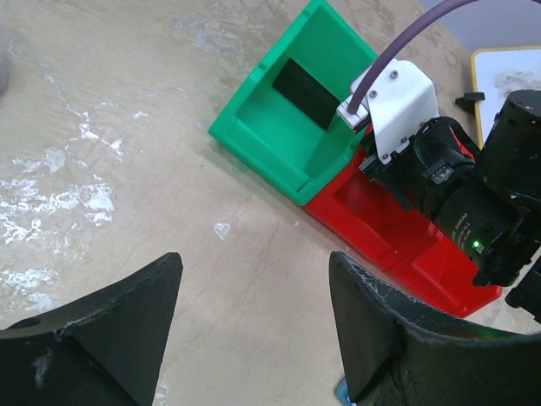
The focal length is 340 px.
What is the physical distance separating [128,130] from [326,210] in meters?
0.204

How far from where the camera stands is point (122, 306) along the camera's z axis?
0.287 feet

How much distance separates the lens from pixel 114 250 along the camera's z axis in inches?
11.16

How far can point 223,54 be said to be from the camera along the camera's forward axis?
37.4 centimetres

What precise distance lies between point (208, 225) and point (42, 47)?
0.213m

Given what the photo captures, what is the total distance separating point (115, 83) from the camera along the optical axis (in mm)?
315

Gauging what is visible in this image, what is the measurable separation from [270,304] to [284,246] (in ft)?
0.200

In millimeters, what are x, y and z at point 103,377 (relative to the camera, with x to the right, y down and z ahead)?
(-39, 41, 78)

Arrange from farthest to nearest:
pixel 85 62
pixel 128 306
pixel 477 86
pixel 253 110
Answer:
pixel 477 86
pixel 253 110
pixel 85 62
pixel 128 306

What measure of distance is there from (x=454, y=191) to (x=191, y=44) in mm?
294

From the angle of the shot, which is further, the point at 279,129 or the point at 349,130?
the point at 279,129

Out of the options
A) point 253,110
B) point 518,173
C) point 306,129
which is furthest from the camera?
point 306,129

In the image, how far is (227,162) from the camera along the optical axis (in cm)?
34.8

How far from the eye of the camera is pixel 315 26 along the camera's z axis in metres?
0.361

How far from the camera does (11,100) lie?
10.78 inches

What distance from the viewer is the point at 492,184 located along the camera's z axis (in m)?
0.215

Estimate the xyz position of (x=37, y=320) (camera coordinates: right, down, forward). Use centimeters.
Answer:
(-5.3, 2.7, 7.6)

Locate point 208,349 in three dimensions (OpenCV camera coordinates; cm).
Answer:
(-5.5, 13.0, 30.0)

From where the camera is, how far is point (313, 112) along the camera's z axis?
0.405 meters

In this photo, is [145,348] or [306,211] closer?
[145,348]

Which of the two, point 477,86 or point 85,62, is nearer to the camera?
point 85,62

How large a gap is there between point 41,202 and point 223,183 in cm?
15.5

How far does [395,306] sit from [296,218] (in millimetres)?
284
